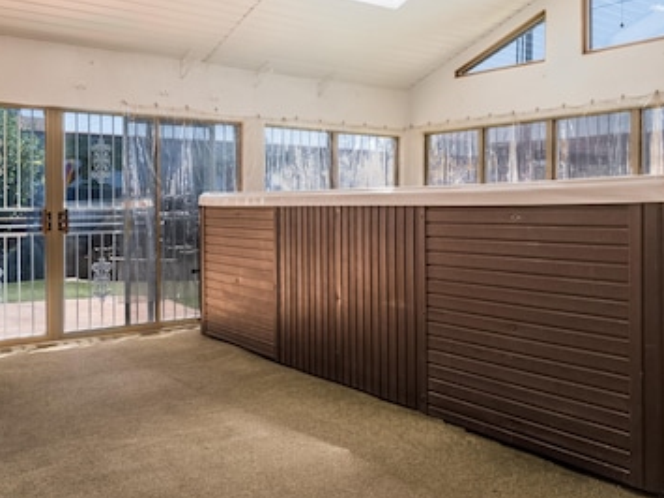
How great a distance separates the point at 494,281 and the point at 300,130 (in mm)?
4327

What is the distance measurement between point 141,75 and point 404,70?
2.83m

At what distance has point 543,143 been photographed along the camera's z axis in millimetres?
6272

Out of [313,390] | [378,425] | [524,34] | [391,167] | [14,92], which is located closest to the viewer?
[378,425]

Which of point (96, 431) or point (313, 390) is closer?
point (96, 431)

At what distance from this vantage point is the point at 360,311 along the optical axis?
3.78 meters

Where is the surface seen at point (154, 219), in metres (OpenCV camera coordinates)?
(-1.58, -0.26, 5.86)

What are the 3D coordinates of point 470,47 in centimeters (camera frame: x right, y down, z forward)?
(147, -213, 680)

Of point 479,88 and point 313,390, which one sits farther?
point 479,88

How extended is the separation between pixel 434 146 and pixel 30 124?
417 centimetres

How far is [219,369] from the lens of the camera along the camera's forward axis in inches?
172

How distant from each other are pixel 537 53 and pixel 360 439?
467 centimetres

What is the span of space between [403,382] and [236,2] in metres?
3.44

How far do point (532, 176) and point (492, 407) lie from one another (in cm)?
391

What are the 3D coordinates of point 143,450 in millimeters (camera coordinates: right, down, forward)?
(-830, 884, 2911)

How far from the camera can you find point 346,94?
279 inches

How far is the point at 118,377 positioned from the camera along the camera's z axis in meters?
4.20

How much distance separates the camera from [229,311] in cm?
519

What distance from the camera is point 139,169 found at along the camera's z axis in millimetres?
5780

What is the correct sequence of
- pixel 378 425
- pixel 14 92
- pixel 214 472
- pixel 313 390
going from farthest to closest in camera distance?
1. pixel 14 92
2. pixel 313 390
3. pixel 378 425
4. pixel 214 472

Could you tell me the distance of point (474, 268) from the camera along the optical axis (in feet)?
9.91

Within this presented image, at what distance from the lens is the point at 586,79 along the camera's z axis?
582cm

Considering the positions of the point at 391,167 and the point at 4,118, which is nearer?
the point at 4,118
